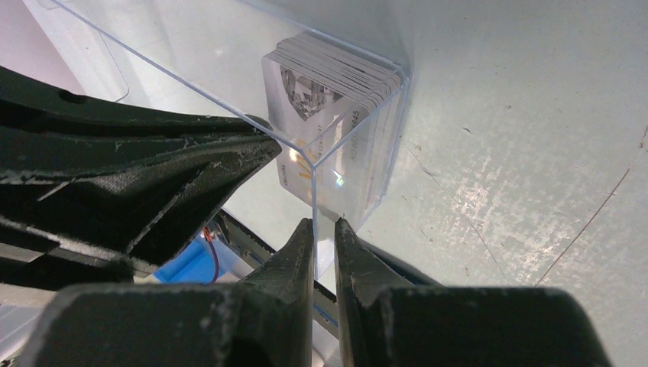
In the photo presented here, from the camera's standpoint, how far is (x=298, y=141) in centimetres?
15.6

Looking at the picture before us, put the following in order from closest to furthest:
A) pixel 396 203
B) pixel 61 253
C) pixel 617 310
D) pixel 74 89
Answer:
1. pixel 61 253
2. pixel 617 310
3. pixel 396 203
4. pixel 74 89

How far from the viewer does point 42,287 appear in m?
0.117

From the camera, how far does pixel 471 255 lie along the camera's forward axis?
176 millimetres

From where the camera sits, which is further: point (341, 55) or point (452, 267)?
point (452, 267)

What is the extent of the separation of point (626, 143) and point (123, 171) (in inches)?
6.42

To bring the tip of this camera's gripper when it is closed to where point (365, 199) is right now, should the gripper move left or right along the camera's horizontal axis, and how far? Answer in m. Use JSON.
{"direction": "right", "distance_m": 0.021}

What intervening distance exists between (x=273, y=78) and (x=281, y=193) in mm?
160

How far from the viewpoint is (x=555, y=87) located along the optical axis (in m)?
0.101

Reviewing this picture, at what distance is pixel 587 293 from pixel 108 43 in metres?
0.438

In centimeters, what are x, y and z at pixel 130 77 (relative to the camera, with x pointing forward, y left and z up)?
(36.1, 21.7, 11.9)

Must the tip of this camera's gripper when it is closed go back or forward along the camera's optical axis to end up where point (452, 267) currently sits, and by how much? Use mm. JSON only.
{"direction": "forward", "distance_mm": 44}

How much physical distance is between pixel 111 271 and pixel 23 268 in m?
0.029

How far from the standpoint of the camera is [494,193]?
0.464ft

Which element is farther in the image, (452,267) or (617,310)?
(452,267)

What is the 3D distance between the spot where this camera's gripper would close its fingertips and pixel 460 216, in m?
0.069

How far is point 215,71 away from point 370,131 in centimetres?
15.0

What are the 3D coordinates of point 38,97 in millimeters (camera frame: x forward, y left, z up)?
(113, 100, 31)

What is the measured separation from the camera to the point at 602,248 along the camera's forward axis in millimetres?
124

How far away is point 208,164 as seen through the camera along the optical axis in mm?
140

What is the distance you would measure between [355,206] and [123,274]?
0.357 feet

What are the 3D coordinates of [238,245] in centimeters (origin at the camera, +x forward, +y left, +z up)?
(51.2, 13.8, -9.3)

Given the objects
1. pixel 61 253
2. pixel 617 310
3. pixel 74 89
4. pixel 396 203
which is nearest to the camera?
pixel 61 253

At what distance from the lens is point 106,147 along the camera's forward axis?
0.377 ft

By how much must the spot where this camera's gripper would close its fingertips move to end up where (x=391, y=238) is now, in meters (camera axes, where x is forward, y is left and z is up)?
(0.068, -0.043, -0.018)

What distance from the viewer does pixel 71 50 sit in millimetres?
456
